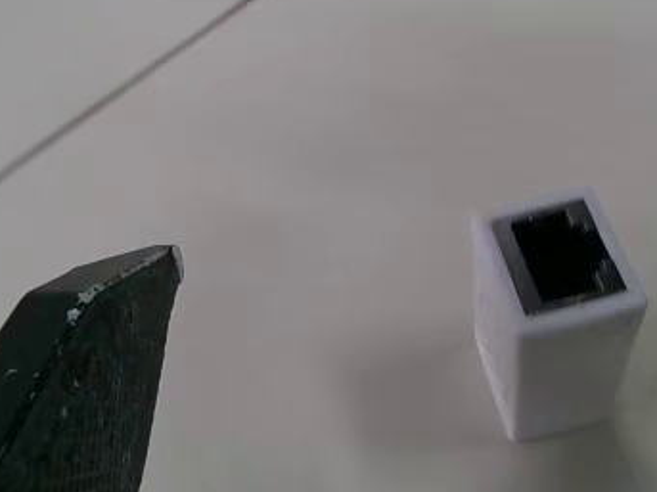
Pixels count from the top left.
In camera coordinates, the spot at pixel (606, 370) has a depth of 0.110 meters.
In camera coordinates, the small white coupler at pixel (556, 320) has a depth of 0.099 meters.
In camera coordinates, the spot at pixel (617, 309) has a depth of 0.099 meters.
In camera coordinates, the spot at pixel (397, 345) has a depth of 0.135 meters.
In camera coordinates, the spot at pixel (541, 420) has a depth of 0.119 meters.
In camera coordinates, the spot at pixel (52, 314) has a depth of 0.073 meters.
